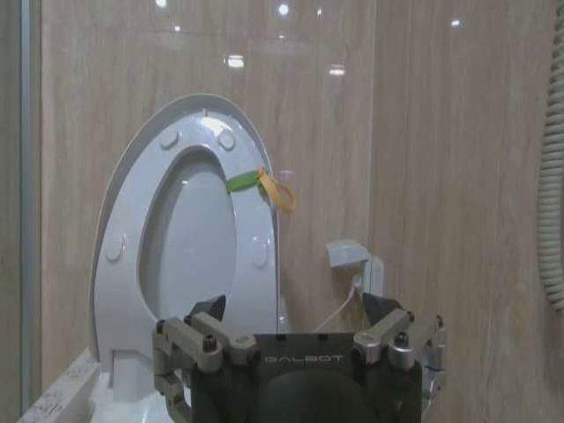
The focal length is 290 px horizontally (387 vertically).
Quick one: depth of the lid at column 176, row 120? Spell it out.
sixty-seven centimetres

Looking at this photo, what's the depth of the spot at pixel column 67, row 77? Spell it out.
eighty-nine centimetres

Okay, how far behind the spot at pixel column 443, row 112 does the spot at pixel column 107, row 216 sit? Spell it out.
eight centimetres

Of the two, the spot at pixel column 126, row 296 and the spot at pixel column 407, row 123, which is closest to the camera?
the spot at pixel column 126, row 296

